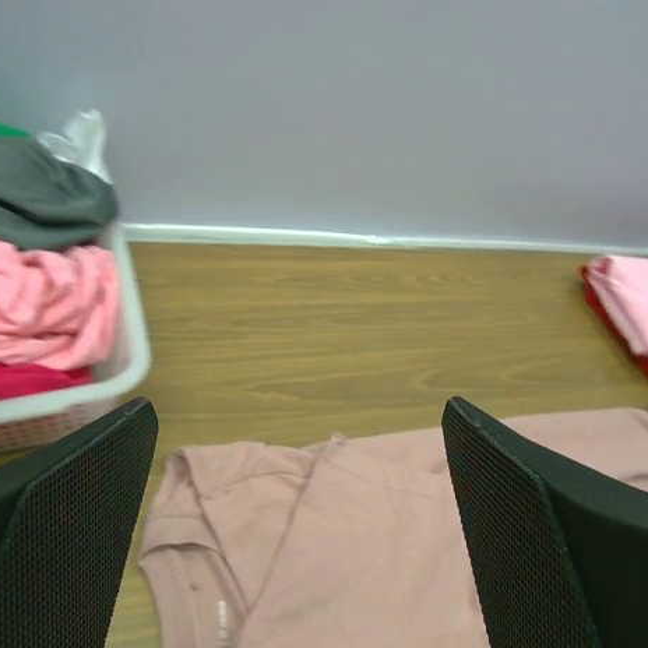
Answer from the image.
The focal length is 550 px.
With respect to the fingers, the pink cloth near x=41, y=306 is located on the left.
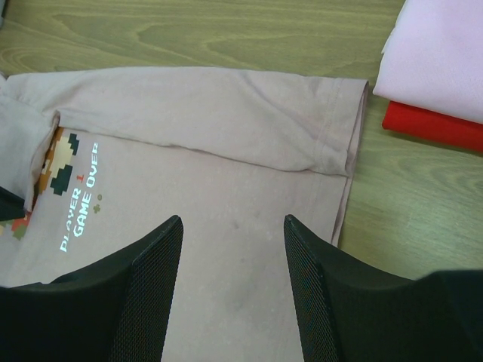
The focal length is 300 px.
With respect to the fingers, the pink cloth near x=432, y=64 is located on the right.
